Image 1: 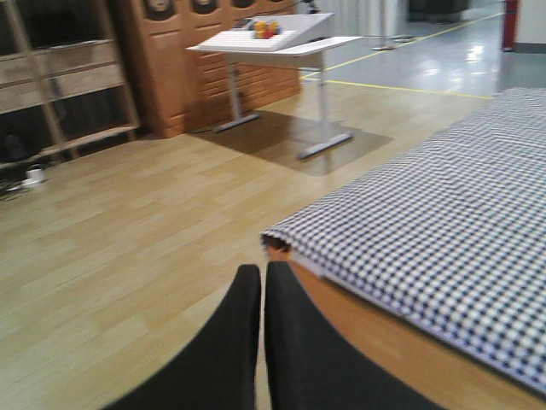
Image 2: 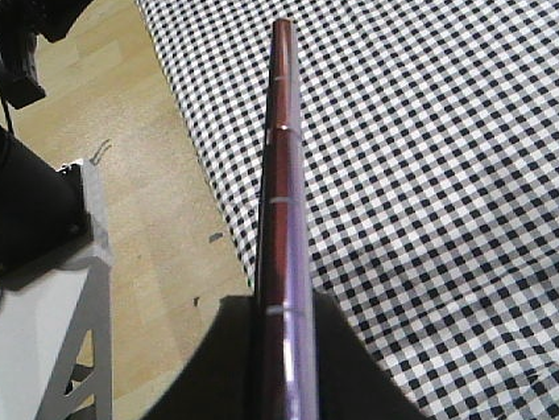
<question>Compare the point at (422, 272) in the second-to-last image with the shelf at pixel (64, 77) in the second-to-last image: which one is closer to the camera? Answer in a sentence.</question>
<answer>The point at (422, 272) in the second-to-last image is nearer the lens.</answer>
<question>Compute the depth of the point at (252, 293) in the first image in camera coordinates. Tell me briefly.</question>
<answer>Close to 0.1m.</answer>
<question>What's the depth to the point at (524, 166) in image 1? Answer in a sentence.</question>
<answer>The depth is 1.1m.</answer>
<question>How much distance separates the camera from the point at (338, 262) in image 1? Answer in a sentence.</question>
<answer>I'd say 0.9m.</answer>
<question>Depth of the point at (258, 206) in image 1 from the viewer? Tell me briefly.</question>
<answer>2.2m, roughly.</answer>
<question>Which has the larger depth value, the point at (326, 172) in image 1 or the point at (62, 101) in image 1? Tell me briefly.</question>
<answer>the point at (62, 101) in image 1</answer>
